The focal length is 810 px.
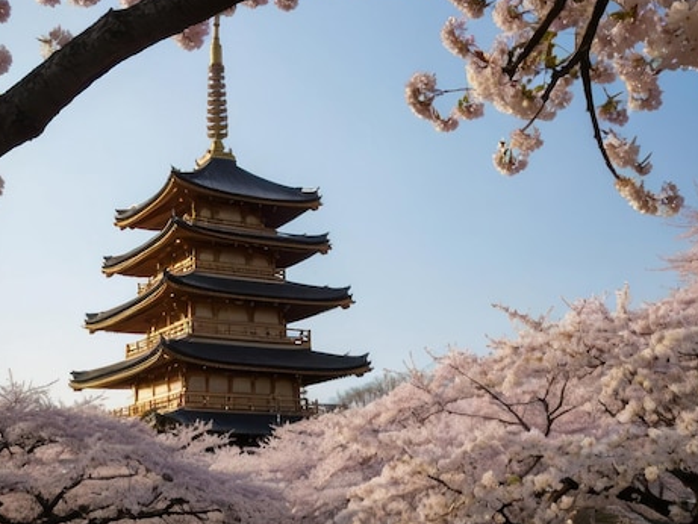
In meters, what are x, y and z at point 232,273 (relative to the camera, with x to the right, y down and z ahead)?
(-3.91, 0.39, 27.53)

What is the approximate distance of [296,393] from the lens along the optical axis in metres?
26.4

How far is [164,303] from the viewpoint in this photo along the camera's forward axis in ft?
89.9

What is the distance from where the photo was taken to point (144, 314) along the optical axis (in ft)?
93.9

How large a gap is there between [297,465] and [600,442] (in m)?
8.69

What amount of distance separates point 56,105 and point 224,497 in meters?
10.7

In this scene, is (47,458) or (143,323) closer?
(47,458)

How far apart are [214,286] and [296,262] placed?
17.1ft

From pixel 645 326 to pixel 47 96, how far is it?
8.50 metres

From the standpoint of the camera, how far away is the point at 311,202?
2915 centimetres

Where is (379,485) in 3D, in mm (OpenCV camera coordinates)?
(389, 2861, 10366)

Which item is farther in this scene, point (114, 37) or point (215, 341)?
point (215, 341)

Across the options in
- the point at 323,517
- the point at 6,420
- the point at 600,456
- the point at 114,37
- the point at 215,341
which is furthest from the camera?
the point at 215,341

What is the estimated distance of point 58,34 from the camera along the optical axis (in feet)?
19.3

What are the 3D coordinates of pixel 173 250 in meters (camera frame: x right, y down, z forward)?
(-6.14, -0.39, 28.81)

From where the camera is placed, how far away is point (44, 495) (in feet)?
37.5

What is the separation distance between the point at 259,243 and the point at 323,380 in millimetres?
5129

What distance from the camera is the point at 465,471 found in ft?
31.1

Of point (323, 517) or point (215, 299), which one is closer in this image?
point (323, 517)

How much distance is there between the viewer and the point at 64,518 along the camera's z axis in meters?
11.4

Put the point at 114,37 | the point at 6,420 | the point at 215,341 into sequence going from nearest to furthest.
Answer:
the point at 114,37, the point at 6,420, the point at 215,341

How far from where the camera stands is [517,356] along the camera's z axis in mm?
10280

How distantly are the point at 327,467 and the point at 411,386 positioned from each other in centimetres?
288
